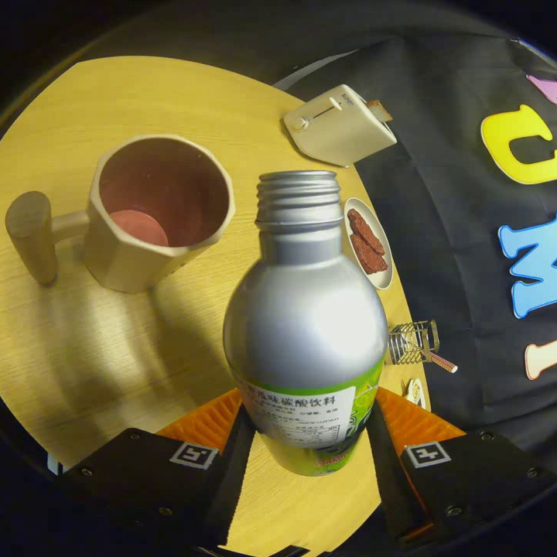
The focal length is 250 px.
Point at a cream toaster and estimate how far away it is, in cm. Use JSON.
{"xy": [339, 124], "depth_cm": 34.4}
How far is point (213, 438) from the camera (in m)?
0.082
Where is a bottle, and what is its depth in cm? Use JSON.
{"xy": [305, 325], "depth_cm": 7.2}
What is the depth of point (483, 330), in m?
0.680
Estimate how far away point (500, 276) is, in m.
0.613
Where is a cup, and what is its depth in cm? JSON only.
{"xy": [161, 213], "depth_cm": 18.4}
